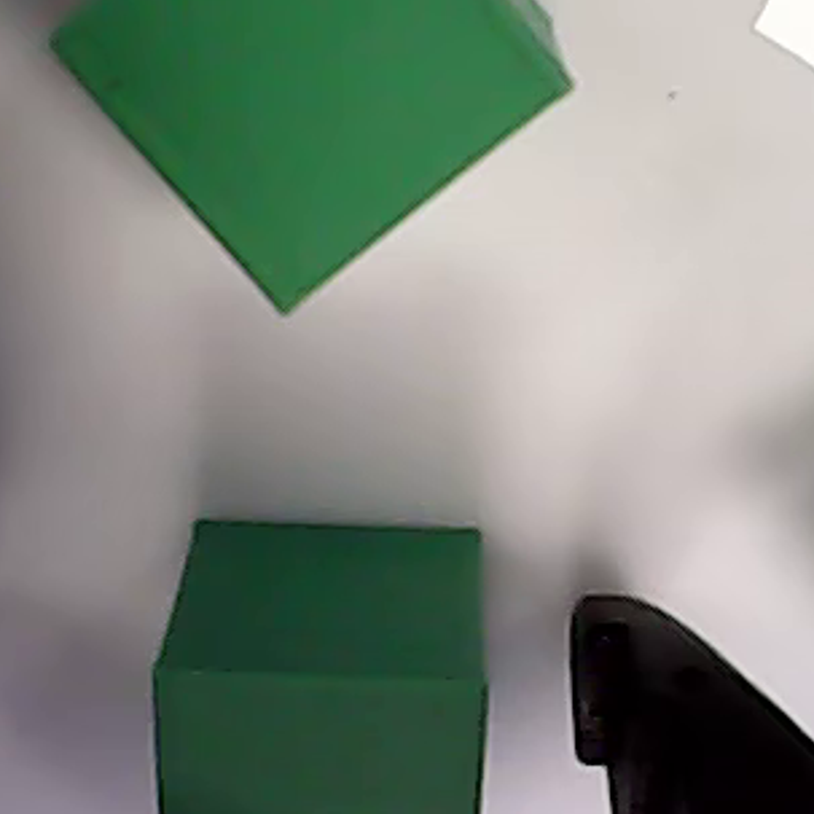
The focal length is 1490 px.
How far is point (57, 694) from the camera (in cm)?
11.5
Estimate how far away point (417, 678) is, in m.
0.093
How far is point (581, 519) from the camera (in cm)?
10.8
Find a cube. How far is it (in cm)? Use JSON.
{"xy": [318, 675], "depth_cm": 9.3}
